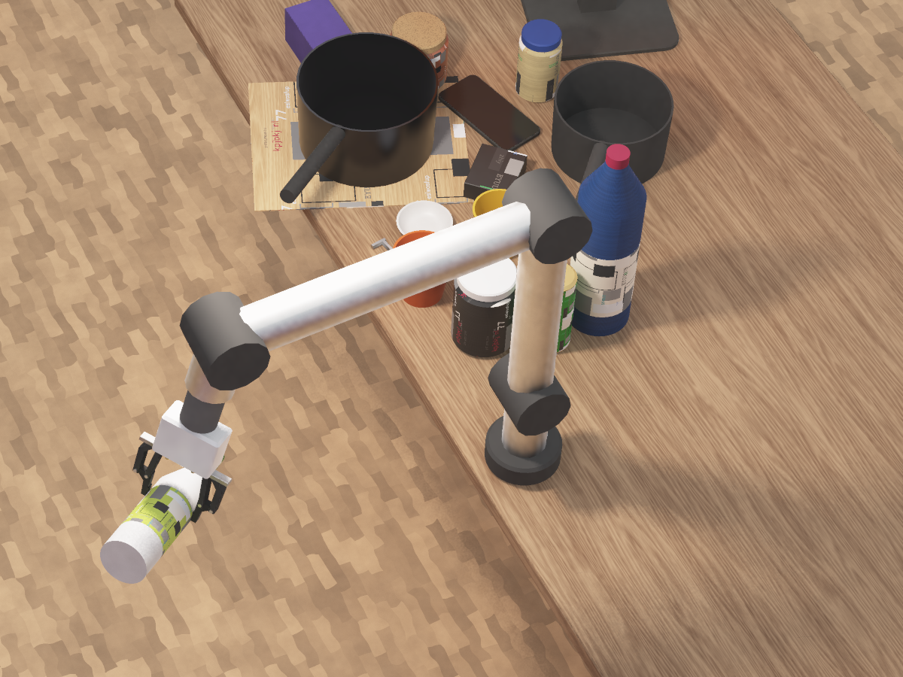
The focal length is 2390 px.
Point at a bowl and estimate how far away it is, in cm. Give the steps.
Location: (424, 217)
Edge pixels: (397, 218), (451, 214)
Size in the image = sqrt((451 - 397)**2 + (218 - 214)**2) = 54 px
Physical size ~ 7.6 cm
Depth = focal length * physical size / size in the image = 2390 * 7.6 / 54 = 336.4 cm
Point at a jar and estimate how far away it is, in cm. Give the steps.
Location: (539, 60)
Edge pixels: (534, 102), (543, 19)
Size in the image = sqrt((543 - 534)**2 + (102 - 19)**2) = 83 px
Physical size ~ 12.4 cm
Depth = focal length * physical size / size in the image = 2390 * 12.4 / 83 = 357.1 cm
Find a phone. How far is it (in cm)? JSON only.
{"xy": [489, 113], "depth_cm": 348.2}
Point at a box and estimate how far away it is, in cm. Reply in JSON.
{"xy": [494, 170], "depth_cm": 338.0}
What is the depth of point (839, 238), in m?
3.367
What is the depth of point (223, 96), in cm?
436.8
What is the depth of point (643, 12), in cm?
363.5
